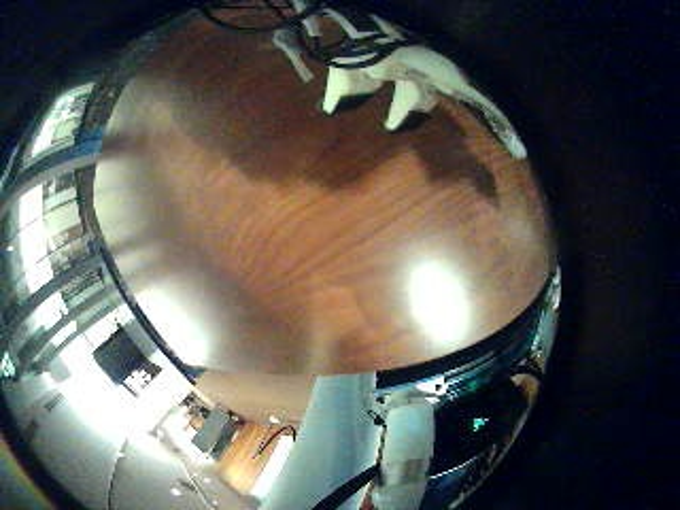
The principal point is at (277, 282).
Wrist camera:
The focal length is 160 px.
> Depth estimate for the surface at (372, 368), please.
5.1 inches
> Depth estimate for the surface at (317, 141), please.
2.8 inches
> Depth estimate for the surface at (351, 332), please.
4.8 inches
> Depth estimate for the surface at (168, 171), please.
4.6 inches
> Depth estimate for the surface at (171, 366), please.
26.0 inches
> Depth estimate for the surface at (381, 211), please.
3.0 inches
